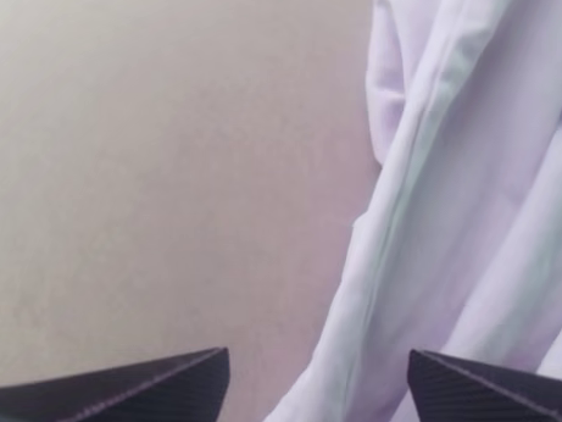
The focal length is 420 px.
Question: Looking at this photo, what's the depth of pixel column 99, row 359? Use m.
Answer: 0.146 metres

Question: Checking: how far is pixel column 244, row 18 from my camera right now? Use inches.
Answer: 7.7 inches

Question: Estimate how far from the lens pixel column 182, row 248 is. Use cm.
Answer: 16.2 centimetres

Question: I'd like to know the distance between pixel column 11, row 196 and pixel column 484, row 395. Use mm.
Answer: 184 millimetres

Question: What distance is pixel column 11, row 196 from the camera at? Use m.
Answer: 0.156 metres

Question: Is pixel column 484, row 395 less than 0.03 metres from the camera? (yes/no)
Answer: no

